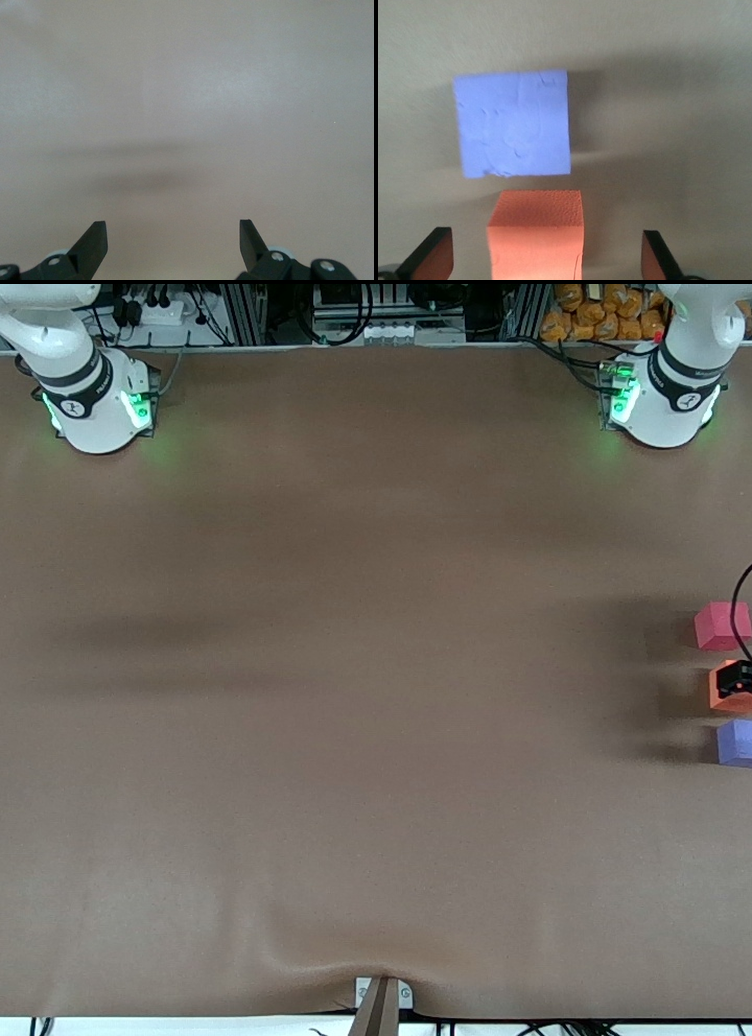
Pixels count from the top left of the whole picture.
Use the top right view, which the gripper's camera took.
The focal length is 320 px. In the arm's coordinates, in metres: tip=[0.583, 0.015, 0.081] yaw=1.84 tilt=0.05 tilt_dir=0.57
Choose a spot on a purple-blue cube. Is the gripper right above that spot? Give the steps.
Purple-blue cube: at (514, 124)
Going straight down, the gripper lands at: (550, 223)
Error right in the image ≈ -0.017 m
Error up in the image ≈ 0.062 m
Image right, in the arm's axes = (cos(yaw), sin(yaw)) = (cos(1.84), sin(1.84)) = (-0.266, 0.964)
Image up, in the arm's axes = (-sin(yaw), cos(yaw)) = (-0.964, -0.266)
Move = error right * image right + error up * image up = -0.017 * (-0.266, 0.964) + 0.062 * (-0.964, -0.266) = (-0.055, -0.033) m
Goal = tip + move = (0.583, 0.015) + (-0.055, -0.033) = (0.528, -0.018) m
Length of the move = sqrt((-0.055)^2 + (-0.033)^2) = 0.064 m
Lined up (within 0.02 m)? 0.064 >= 0.02, so no
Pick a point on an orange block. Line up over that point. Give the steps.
Orange block: at (536, 264)
Going straight down, the gripper lands at: (550, 223)
Error right in the image ≈ -0.009 m
Error up in the image ≈ -0.024 m
Image right, in the arm's axes = (cos(yaw), sin(yaw)) = (cos(1.84), sin(1.84)) = (-0.266, 0.964)
Image up, in the arm's axes = (-sin(yaw), cos(yaw)) = (-0.964, -0.266)
Move = error right * image right + error up * image up = -0.009 * (-0.266, 0.964) + (-0.024) * (-0.964, -0.266) = (0.026, -0.002) m
Goal = tip + move = (0.583, 0.015) + (0.026, -0.002) = (0.609, 0.013) m
Length of the move = sqrt(0.026^2 + (-0.002)^2) = 0.026 m
Lined up already (within 0.02 m)? 0.026 >= 0.02, so no
